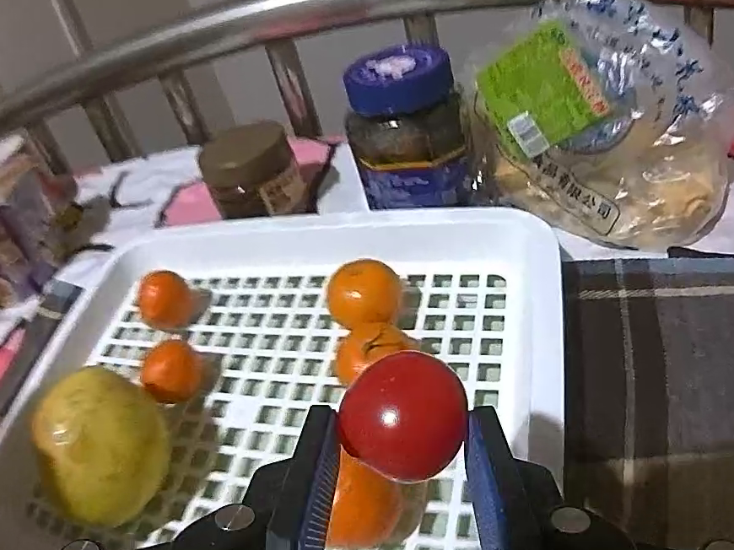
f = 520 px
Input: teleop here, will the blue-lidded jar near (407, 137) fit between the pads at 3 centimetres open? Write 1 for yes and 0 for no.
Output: 0
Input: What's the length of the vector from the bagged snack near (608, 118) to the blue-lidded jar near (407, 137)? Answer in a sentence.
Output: Taking depth into account, the bagged snack near (608, 118) and the blue-lidded jar near (407, 137) are 11.5 centimetres apart.
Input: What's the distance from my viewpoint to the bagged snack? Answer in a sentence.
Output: From the lens, the bagged snack is about 26.3 centimetres away.
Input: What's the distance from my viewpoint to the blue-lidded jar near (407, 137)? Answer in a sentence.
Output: The blue-lidded jar near (407, 137) lies at roughly 27.9 centimetres from the camera.
